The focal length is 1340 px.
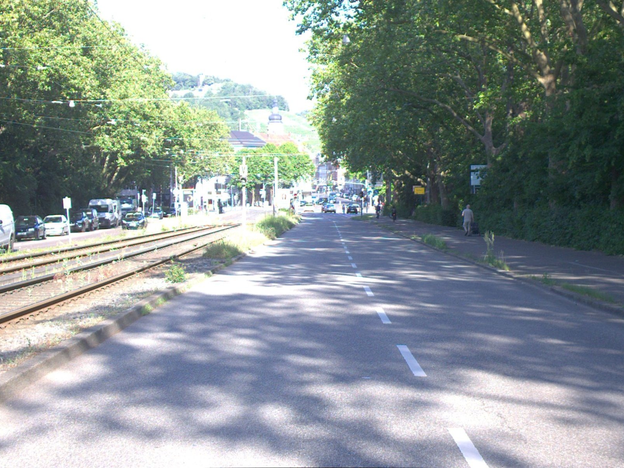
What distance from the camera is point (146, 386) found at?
1186 centimetres

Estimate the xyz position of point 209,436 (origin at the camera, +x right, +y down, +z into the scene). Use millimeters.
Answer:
(-714, 1396, 9290)

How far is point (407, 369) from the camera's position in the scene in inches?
526

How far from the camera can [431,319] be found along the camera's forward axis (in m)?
19.8

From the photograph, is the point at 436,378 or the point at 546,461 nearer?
the point at 546,461

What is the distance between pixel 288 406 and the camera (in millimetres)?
10727

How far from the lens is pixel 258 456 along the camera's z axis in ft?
27.9

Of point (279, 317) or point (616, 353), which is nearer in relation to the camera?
point (616, 353)

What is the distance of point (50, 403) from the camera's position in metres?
10.7

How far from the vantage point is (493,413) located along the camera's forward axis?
1047 cm

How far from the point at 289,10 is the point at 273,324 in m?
36.0

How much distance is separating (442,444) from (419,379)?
11.7 feet

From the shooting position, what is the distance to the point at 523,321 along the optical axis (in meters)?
19.7

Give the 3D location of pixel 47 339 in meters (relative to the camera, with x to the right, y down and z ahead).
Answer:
(-2.99, 1.18, 15.12)

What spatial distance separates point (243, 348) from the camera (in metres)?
15.2

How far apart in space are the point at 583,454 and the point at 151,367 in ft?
18.6

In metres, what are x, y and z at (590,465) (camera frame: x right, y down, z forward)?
(1.74, 1.44, 8.33)

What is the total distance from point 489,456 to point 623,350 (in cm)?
745

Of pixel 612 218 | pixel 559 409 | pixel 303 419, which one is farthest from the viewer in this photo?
pixel 612 218

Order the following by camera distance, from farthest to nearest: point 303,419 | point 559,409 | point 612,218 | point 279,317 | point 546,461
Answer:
point 612,218
point 279,317
point 559,409
point 303,419
point 546,461

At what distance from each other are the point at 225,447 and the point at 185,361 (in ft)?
16.5

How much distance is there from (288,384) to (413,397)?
1.38 metres

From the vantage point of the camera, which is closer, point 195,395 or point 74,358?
point 195,395
